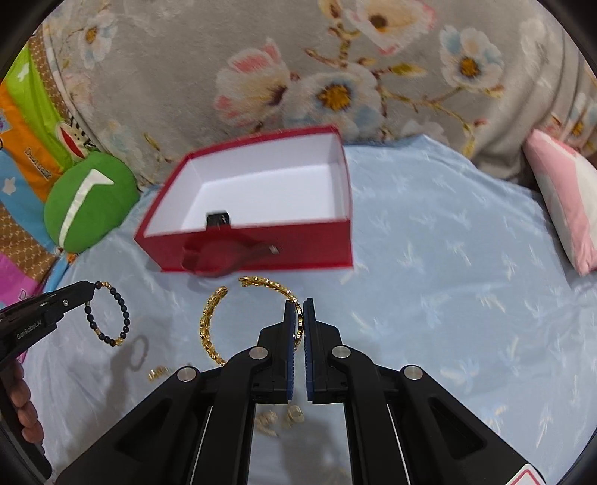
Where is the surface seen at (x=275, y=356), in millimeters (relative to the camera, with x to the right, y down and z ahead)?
(-10, 40, 82)

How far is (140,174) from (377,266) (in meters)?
0.715

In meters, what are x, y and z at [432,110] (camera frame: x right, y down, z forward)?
(0.289, -0.306, 0.375)

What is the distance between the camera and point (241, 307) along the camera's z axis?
0.949 ft

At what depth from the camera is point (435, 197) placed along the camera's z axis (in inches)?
14.59

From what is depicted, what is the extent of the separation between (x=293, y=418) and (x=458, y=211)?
1.359 ft

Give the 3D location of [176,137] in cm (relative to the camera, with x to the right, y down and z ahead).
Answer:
(-31.6, -28.9, 48.0)

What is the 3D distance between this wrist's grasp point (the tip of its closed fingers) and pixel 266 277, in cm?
19.8

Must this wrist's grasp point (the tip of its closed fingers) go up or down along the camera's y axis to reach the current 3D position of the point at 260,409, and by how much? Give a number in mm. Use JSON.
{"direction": "down", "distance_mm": 124}

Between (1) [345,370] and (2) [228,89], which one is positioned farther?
(2) [228,89]

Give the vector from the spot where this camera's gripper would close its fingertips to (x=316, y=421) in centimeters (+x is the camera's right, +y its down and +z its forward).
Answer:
(1.5, 12.8, 4.9)

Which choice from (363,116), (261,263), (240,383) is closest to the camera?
(240,383)

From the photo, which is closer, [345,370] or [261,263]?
[345,370]

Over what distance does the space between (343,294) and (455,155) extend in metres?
0.418

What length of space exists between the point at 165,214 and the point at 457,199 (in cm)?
55.5

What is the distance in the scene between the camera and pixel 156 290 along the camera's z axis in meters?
0.332

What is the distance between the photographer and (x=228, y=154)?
0.439m

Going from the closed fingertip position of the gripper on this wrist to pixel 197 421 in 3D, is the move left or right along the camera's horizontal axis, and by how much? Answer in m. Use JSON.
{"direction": "left", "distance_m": 0.034}

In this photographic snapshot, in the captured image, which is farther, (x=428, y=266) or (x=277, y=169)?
(x=277, y=169)

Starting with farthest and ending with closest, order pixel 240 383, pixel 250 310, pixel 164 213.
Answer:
1. pixel 164 213
2. pixel 250 310
3. pixel 240 383

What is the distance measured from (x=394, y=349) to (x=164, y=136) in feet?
2.144

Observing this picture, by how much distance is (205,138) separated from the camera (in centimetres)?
49.3

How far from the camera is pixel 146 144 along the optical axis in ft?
1.585

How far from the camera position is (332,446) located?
0.515 ft

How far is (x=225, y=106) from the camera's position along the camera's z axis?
41.7 centimetres

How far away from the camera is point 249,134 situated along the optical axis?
485 millimetres

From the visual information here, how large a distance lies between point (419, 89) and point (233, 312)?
0.533 m
